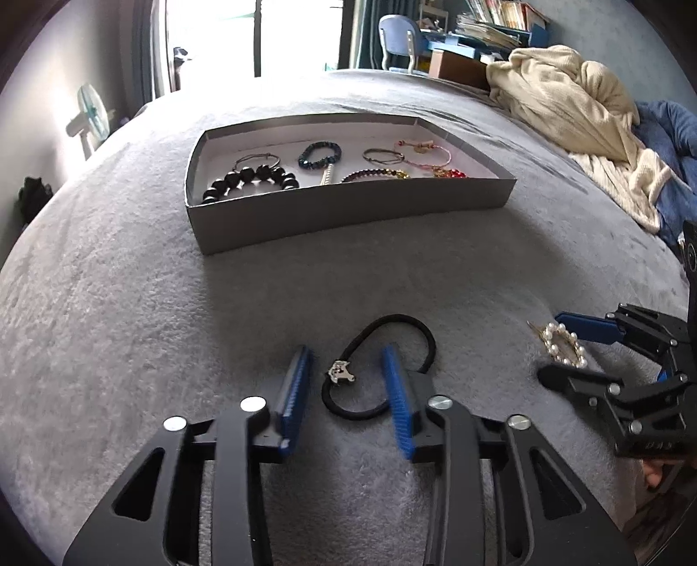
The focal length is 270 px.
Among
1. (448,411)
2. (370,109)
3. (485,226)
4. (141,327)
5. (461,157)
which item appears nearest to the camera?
(448,411)

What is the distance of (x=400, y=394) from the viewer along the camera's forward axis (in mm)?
87

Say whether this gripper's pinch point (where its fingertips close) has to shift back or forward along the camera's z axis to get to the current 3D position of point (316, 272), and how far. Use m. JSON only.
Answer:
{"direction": "forward", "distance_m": 0.022}

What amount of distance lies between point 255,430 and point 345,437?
0.039 metres

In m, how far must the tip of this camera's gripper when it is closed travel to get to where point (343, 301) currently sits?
0.030

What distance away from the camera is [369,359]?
11.9cm

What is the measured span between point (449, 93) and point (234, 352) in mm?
1165

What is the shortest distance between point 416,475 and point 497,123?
2.957 feet

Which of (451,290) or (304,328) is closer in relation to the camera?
(304,328)

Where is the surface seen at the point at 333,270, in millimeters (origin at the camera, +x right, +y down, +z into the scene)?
(-9, -10, 155)

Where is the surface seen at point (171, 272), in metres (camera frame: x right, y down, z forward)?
(-0.111, -0.009, 0.142)

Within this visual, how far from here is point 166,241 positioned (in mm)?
162

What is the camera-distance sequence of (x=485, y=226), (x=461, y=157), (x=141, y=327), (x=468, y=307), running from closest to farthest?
(x=141, y=327) < (x=468, y=307) < (x=485, y=226) < (x=461, y=157)

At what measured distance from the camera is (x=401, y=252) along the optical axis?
0.566 feet

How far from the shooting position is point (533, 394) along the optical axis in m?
0.107

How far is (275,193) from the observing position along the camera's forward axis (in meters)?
0.142

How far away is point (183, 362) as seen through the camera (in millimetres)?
106

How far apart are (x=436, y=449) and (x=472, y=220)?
0.200 meters

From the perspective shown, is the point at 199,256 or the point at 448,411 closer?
the point at 448,411

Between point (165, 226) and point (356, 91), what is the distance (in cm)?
65.1

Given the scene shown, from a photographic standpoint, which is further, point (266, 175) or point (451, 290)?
point (266, 175)

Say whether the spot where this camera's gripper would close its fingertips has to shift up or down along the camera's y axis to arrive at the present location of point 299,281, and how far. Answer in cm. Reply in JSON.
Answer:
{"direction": "up", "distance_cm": 3.8}

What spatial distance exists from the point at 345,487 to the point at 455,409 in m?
0.049

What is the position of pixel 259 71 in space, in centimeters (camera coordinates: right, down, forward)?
(-84.1, -204.1, 181.6)

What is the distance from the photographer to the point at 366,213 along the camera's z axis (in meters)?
0.182

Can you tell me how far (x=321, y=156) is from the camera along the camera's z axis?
267mm

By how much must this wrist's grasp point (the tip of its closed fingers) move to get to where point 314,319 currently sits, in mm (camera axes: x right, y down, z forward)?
(-17, -19, 1)
